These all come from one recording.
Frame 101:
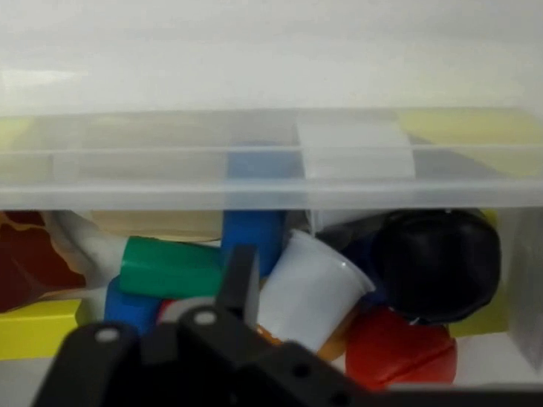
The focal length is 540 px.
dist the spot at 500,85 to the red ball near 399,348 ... 13 cm.
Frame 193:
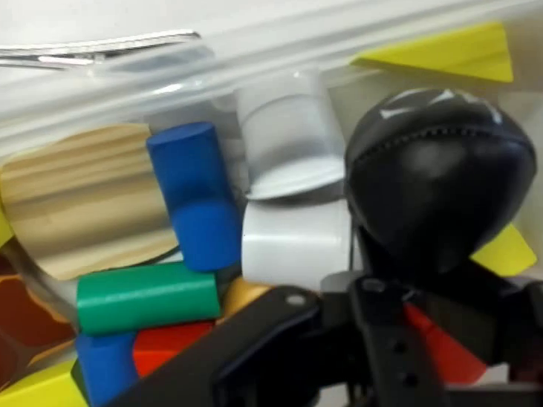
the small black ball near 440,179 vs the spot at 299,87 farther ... The spot at 299,87.
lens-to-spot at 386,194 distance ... 13 cm.
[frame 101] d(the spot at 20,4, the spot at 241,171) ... 13 cm.
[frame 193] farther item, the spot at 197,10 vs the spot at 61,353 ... The spot at 61,353.
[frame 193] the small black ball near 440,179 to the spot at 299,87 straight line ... 10 cm.
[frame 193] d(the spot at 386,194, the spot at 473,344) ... 4 cm.
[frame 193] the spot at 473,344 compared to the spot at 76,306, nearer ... The spot at 473,344.
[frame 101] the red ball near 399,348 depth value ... 27 cm.
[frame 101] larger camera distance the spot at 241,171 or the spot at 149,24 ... The spot at 149,24.
